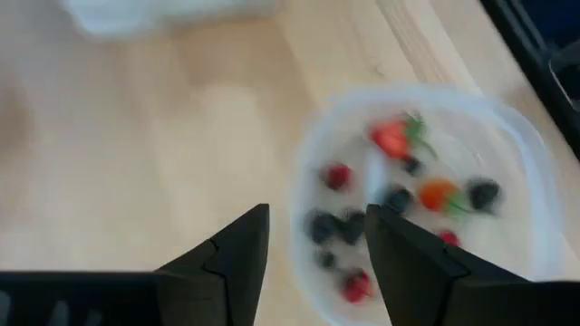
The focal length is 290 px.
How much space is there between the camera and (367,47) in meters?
0.259

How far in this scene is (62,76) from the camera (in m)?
0.252

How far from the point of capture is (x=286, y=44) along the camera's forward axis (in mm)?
260

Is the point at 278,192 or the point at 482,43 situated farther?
the point at 482,43

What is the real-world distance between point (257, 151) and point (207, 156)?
4.1 centimetres

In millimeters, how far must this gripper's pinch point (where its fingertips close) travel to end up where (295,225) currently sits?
123

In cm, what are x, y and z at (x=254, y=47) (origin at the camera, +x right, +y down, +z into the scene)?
(-3.4, -10.5, 25.9)

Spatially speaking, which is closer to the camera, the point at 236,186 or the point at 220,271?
the point at 220,271

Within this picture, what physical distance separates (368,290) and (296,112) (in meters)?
0.151

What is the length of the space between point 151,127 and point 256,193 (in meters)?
0.104

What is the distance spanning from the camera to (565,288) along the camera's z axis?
36 mm

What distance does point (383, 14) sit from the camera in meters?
0.266

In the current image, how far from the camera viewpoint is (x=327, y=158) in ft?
0.786

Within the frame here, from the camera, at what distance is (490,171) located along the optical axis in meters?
0.232

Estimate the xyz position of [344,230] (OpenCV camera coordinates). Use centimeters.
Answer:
(4.0, 4.9, 22.4)

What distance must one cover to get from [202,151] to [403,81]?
18.0 cm

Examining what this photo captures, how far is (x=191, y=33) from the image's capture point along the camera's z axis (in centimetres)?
26.1

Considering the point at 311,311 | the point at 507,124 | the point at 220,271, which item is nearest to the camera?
the point at 220,271

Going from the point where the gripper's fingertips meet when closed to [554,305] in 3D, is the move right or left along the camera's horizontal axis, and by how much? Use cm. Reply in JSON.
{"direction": "right", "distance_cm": 2.4}

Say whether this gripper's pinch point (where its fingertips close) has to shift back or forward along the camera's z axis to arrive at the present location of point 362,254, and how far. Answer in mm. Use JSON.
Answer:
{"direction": "forward", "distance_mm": 116}

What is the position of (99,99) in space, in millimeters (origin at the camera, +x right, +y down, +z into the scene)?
(-165, -57, 248)

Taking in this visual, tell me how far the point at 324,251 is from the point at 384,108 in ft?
0.418

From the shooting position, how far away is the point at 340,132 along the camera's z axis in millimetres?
243

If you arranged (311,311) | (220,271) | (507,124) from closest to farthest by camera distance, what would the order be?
(220,271) → (311,311) → (507,124)

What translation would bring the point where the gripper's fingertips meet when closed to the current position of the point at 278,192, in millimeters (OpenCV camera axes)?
(-21, 2, 125)

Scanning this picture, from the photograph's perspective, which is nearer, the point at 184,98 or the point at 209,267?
the point at 209,267
